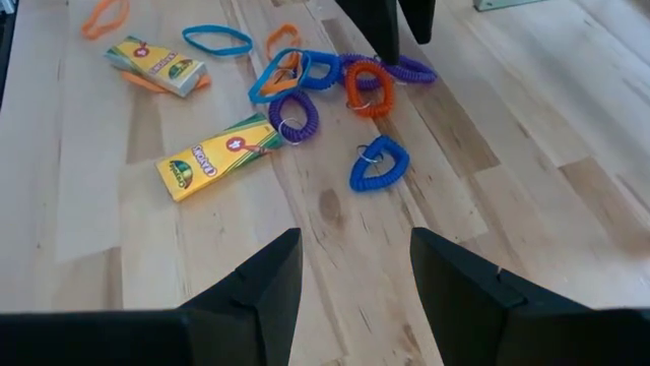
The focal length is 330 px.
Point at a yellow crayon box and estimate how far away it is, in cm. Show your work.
Location: (190, 169)
Endpoints: (165, 183), (274, 128)
Size in the image = √((274 − 165)² + (183 − 128)²) = 122 px
Physical size ≈ 9.6 cm
Depth = focal length × physical size / size in the image = 330 × 9.6 / 122 = 26.0 cm
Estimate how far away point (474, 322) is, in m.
0.068
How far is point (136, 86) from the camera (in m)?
0.313
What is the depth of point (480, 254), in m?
0.242
